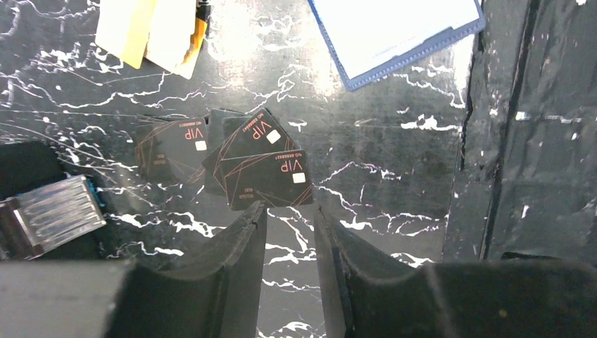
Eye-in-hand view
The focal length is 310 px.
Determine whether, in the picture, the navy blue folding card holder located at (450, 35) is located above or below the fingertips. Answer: In the picture, the navy blue folding card holder located at (450, 35) is above the fingertips.
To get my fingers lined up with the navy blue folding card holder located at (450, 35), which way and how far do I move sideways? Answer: 11.6 centimetres to the right, more or less.
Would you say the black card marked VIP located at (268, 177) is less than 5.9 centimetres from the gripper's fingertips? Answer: no
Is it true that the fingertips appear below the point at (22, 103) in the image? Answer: Yes.
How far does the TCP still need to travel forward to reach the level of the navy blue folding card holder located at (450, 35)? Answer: Looks like 13.3 centimetres.
